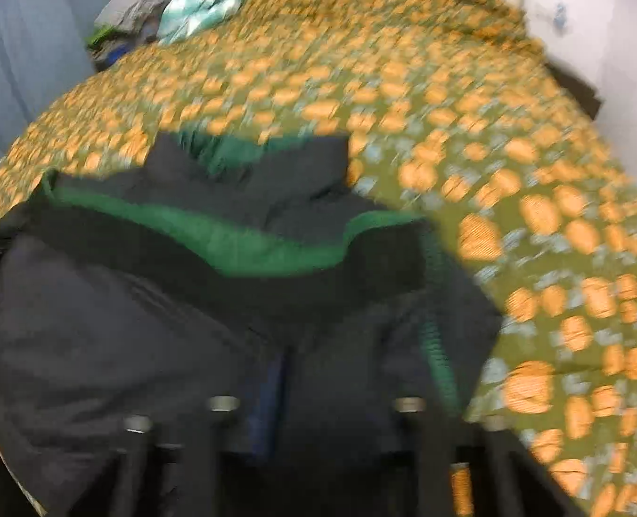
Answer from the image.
How far from the camera would you say the point at (397, 270) is? Answer: Approximately 20.3 cm.
Verify: the point at (348, 288) has smaller depth from the camera than the point at (478, 202). Answer: Yes.
Give me the range from the camera to the point at (450, 296). Answer: Looks like 19.0 cm.
Of the point at (143, 156) and the point at (274, 100), which has the smaller depth? Answer: Closer: the point at (143, 156)
